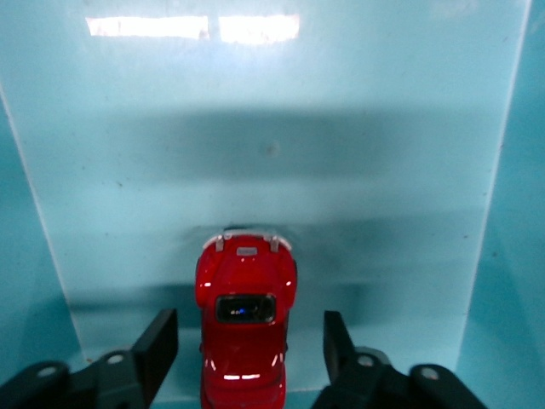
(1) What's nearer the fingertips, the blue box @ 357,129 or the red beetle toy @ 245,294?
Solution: The red beetle toy.
